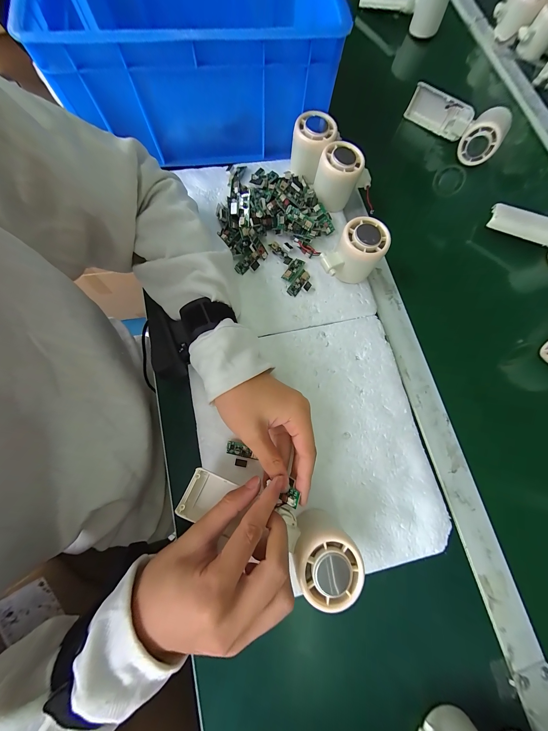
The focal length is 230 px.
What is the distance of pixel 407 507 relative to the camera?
253 millimetres

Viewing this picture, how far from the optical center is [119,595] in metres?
0.175

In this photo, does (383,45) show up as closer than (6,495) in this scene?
No

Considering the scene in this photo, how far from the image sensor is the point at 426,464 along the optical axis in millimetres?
268

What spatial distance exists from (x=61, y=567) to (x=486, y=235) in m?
0.785

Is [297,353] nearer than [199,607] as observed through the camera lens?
No

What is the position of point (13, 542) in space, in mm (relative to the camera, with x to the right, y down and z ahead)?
(-231, 157, 205)

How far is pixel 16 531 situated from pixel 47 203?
28.1 centimetres

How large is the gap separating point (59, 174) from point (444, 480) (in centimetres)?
46.2

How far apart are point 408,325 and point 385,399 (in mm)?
113

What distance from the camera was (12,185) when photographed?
6.51 inches

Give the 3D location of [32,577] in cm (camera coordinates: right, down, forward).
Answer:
(-29.2, 25.6, 28.1)

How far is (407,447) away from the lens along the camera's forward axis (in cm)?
27.1

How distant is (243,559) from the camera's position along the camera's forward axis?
0.542ft

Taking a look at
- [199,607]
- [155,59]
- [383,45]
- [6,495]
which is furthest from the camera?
[383,45]

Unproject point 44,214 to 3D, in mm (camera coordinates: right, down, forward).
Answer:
(-180, -118, 182)

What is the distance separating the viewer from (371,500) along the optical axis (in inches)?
9.99

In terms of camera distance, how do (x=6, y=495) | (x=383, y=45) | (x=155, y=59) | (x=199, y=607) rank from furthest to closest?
(x=383, y=45) > (x=155, y=59) > (x=6, y=495) > (x=199, y=607)

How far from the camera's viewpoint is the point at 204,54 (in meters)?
0.242

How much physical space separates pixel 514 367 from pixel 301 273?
1.157 ft

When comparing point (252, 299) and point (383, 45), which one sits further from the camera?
point (383, 45)

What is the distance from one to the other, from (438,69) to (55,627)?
114.9 centimetres

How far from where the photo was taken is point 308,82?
28.3 cm
